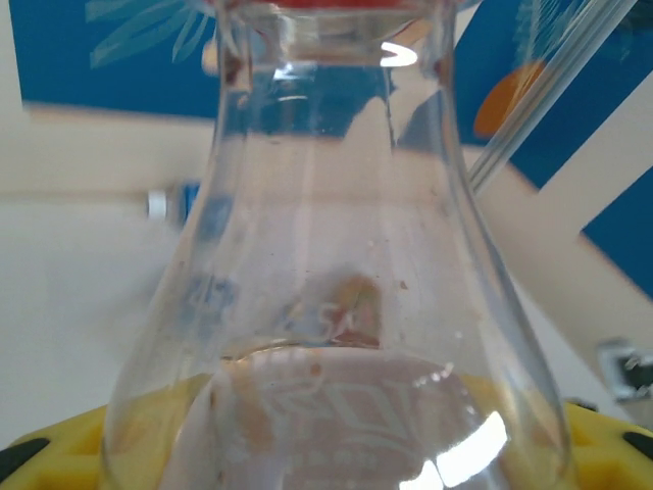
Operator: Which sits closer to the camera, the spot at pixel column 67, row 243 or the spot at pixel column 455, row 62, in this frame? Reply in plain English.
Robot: Should be the spot at pixel column 67, row 243.
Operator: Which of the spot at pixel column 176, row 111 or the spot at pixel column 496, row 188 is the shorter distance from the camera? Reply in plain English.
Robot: The spot at pixel column 176, row 111 is closer.
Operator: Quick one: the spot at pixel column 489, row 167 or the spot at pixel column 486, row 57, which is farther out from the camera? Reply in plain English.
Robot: It's the spot at pixel column 489, row 167.
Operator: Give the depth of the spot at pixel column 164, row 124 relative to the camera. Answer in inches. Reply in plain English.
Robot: Approximately 19.5 in.
